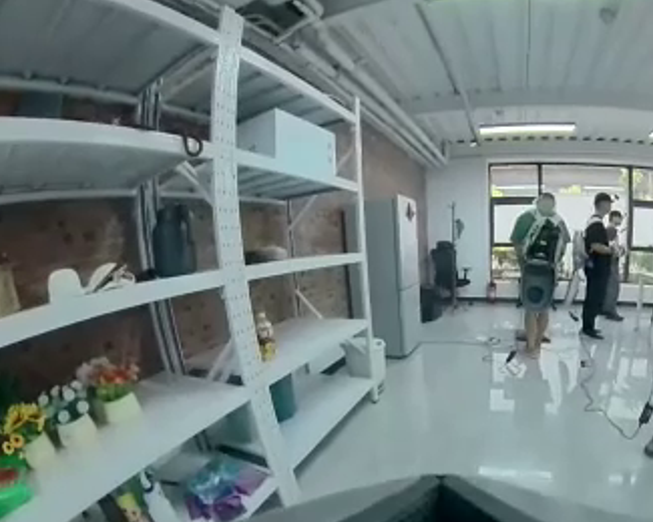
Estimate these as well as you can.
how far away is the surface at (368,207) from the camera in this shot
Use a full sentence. Relative to the camera, the surface at (368,207) sits at a depth of 263 centimeters.
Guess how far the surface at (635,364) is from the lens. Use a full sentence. The surface at (635,364) is at a depth of 152 centimeters.
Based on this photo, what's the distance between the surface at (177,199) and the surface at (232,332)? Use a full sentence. Between the surface at (177,199) and the surface at (232,332), the distance is 82 centimeters.
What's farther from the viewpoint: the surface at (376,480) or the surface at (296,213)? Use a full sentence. In terms of distance to the camera, between the surface at (376,480) and the surface at (296,213) the larger belongs to the surface at (296,213).
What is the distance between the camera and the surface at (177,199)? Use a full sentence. The range from the camera to the surface at (177,199) is 153 centimeters.
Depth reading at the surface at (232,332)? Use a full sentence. From the viewpoint of this photo, the surface at (232,332) is 103 centimeters away.
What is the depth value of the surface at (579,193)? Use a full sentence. Seen from the camera, the surface at (579,193) lies at a depth of 384 centimeters.
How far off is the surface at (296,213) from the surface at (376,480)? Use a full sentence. The straight-line distance between the surface at (376,480) and the surface at (296,213) is 170 centimeters.
